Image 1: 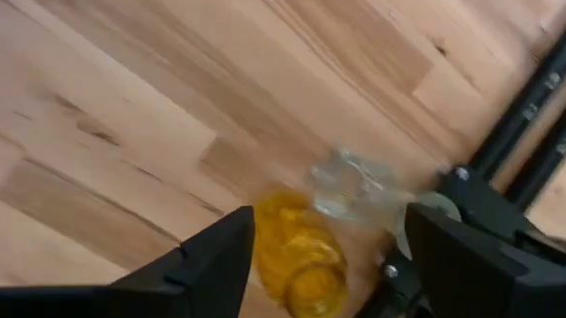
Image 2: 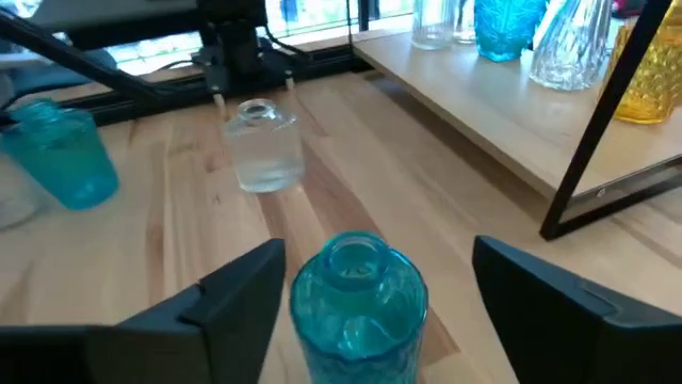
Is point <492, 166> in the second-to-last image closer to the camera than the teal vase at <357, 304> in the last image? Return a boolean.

false

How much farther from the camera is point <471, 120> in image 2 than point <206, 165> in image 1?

0.077 m

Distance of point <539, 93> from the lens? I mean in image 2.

about 0.371 m

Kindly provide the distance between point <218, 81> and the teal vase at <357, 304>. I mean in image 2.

about 0.459 m

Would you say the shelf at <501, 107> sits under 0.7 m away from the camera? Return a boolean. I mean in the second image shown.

true

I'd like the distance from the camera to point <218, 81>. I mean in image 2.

about 0.500 m

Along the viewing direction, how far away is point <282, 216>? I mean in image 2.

about 0.317 m

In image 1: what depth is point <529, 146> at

about 0.297 m

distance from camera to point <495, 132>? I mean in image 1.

about 0.294 m

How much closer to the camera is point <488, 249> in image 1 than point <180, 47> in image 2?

0.746 m

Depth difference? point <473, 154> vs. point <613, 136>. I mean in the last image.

about 0.070 m

